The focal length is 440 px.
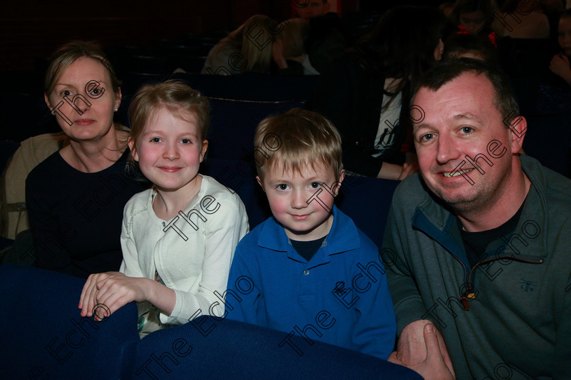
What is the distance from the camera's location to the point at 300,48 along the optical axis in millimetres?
4207

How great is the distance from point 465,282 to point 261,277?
601mm

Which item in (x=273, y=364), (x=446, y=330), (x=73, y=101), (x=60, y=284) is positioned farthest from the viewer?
(x=73, y=101)

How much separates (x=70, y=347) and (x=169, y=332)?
301 millimetres

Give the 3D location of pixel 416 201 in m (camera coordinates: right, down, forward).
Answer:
(0.41, 0.04, 1.39)

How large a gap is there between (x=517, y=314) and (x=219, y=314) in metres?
0.85

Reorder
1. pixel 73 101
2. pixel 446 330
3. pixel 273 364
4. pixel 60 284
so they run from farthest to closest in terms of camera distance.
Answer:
pixel 73 101 → pixel 446 330 → pixel 60 284 → pixel 273 364

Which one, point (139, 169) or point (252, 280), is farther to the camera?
point (139, 169)

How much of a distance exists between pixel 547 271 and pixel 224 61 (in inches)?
130

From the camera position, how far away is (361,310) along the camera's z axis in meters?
1.34

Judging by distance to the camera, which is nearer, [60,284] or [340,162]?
[60,284]

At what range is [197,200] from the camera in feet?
4.92

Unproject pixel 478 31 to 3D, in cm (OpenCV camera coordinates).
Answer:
(134, -110, 307)

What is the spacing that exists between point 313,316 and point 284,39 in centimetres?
337

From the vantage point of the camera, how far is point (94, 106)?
5.70ft

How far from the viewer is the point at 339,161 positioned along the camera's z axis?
4.73 feet

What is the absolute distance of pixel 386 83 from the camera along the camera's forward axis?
214 cm

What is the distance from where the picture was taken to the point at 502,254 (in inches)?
45.0

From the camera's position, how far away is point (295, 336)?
884mm

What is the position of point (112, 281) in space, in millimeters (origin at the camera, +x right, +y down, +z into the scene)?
(-463, 247, 1187)

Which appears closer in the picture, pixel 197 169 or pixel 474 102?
pixel 474 102

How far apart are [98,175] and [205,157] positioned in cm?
45

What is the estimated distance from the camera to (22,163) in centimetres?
208
